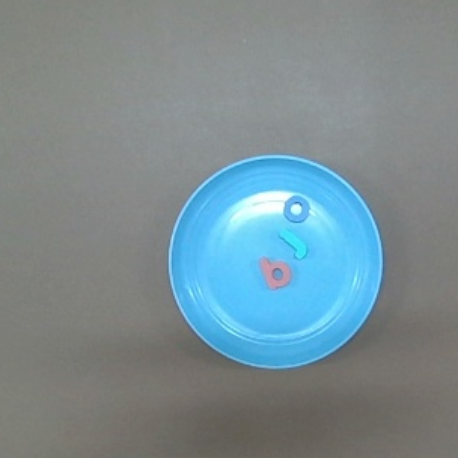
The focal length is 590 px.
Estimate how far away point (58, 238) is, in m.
0.562
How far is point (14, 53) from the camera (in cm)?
53.3
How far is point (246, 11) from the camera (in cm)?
52.5
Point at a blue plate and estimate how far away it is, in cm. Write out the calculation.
Location: (274, 247)
Edges: (275, 155), (275, 368)
Size in the image = 368 − 155 = 213 px
Actual size ≈ 19.7 cm
Depth = focal length × actual size ÷ size in the image = 590 × 19.7 ÷ 213 = 54.6 cm
